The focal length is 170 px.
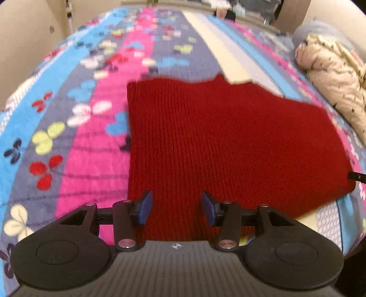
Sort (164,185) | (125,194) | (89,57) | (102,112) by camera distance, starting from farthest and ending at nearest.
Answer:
(89,57) → (102,112) → (125,194) → (164,185)

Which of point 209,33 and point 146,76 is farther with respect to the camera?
point 209,33

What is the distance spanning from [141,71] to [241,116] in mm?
264

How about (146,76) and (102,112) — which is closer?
(102,112)

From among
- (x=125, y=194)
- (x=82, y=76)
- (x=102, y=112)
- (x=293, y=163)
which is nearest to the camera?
(x=125, y=194)

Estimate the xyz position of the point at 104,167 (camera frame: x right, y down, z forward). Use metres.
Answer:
(-0.101, 0.019, 0.217)

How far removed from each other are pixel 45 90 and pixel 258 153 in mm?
457

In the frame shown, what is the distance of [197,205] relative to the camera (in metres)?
0.17

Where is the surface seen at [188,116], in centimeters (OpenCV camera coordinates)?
(1.5, -5.2, 24.2)

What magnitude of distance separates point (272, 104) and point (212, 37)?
1.796ft

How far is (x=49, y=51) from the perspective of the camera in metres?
1.17

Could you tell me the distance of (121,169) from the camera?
221mm

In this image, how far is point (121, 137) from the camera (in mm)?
250

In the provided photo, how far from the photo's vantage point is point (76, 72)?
34.4cm

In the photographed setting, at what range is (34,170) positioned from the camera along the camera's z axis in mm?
187

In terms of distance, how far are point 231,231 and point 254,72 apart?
584mm

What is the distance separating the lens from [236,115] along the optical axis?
0.26 metres

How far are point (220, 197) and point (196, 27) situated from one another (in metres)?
0.91

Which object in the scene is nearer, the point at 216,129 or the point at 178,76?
the point at 216,129

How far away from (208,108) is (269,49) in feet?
3.12

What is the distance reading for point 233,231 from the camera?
0.07 metres

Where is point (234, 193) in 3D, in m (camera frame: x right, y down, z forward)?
(0.066, 0.047, 0.188)

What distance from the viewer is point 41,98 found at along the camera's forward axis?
272 mm
